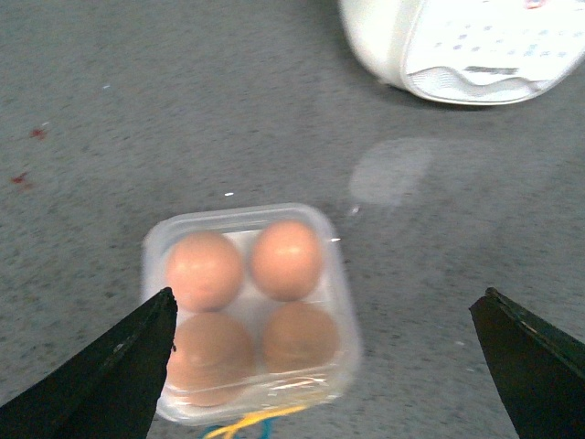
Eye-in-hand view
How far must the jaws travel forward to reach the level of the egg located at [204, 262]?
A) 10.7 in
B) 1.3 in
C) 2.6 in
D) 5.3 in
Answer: C)
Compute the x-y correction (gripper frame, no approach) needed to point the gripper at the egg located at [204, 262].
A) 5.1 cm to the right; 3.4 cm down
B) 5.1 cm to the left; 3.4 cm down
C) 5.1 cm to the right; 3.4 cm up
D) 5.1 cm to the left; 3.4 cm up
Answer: B)
